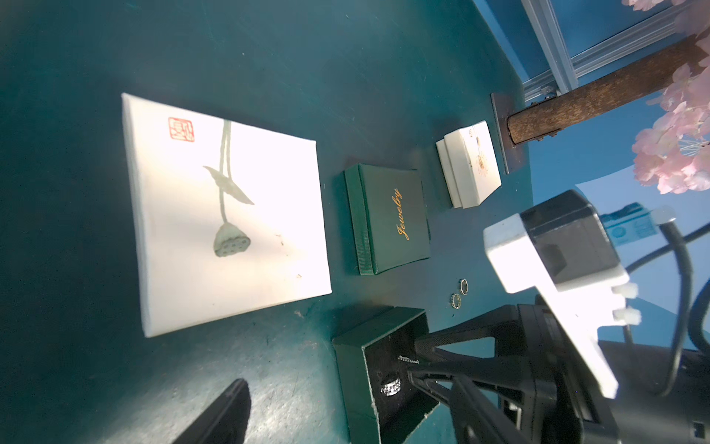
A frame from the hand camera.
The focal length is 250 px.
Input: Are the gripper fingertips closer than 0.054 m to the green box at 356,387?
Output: No.
